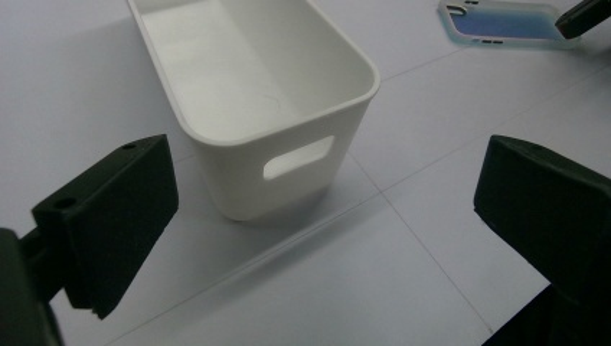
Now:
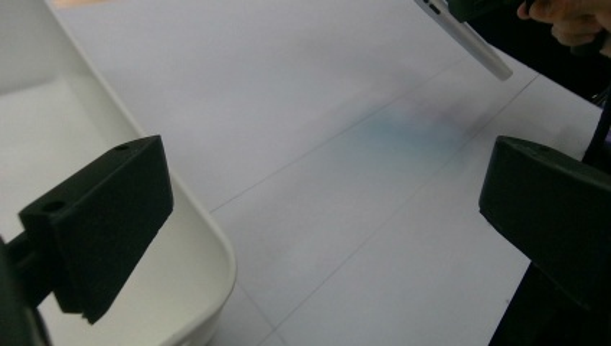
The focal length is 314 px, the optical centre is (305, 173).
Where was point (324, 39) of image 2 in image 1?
out of view
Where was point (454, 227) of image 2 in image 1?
[566, 145]
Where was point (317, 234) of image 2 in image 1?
[422, 130]
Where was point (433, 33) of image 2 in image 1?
out of view
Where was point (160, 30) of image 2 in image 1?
out of view
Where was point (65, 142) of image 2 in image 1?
[218, 40]
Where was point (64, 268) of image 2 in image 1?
on the gripper
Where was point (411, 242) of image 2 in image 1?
hidden
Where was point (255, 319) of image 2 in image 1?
[365, 182]
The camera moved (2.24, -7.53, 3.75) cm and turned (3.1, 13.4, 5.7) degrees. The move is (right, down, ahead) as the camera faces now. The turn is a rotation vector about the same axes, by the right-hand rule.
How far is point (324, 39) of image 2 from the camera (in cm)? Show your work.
Same point in image 1: out of view, so can't triangulate
Estimated depth ≈ 41.5 cm
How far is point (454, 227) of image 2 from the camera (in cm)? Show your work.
Same point in image 1: (566, 145)
Lens distortion: small
Corrected for the turn = (566, 145) rotated by (-3.1, -13.4, -5.7) degrees = (457, 146)
Shift in y = 146 − 227 = -81 px
Pixels from centre = 146 − 173 = -27 px
Depth = (focal length × move down − pixels from centre × move ahead) ÷ shift = (314 × (-7.53) − (-27) × 3.75) ÷ (-81) = (-2364.42 − (-101.25)) ÷ (-81) = -2263.17 ÷ (-81) = 27.9 cm
